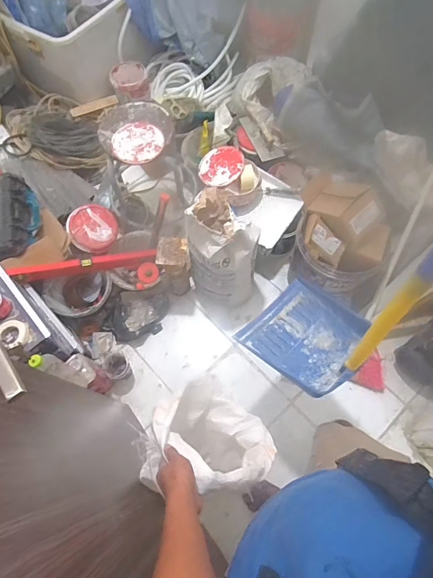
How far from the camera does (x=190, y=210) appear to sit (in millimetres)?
1039

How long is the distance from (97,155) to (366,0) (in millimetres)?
1195

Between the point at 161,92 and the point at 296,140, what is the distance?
2.433 ft

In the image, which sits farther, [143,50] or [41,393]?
[143,50]

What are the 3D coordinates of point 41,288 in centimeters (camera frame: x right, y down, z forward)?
(-61.6, -0.2, 128.4)

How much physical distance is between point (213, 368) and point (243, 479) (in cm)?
71.5

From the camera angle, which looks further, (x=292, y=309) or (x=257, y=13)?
(x=257, y=13)

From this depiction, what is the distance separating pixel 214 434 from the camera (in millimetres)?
933

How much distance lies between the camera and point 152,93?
5.877 ft

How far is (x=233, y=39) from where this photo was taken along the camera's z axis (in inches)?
67.60

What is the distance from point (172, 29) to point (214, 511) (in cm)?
191.7

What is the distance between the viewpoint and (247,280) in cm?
131.9

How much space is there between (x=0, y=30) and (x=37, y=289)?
3.604 feet

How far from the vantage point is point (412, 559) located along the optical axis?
0.264 metres

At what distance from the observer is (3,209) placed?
1.249m

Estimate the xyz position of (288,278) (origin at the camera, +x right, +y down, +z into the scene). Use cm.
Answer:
(30.2, -4.6, 152.1)

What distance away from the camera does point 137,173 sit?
180.2 centimetres

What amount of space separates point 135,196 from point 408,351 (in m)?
1.288

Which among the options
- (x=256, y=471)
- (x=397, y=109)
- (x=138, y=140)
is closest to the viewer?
(x=256, y=471)

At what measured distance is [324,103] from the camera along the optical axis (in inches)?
52.73

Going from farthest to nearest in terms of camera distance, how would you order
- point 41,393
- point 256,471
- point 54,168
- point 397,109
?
point 54,168 → point 397,109 → point 256,471 → point 41,393

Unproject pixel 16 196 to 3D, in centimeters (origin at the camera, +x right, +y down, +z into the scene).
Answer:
(-70.5, -32.6, 128.6)

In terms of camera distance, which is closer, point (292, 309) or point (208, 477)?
point (208, 477)
